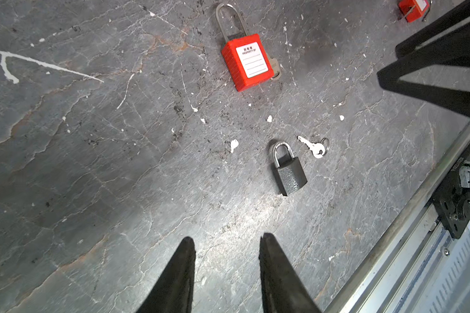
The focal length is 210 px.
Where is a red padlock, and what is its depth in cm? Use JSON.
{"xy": [244, 53], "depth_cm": 21.2}
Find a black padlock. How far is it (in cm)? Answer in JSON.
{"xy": [288, 172], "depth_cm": 22.0}
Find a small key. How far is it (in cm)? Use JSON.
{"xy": [316, 147], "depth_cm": 25.5}
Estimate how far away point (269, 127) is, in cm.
23.4
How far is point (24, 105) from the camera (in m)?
0.155
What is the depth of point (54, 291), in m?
0.146
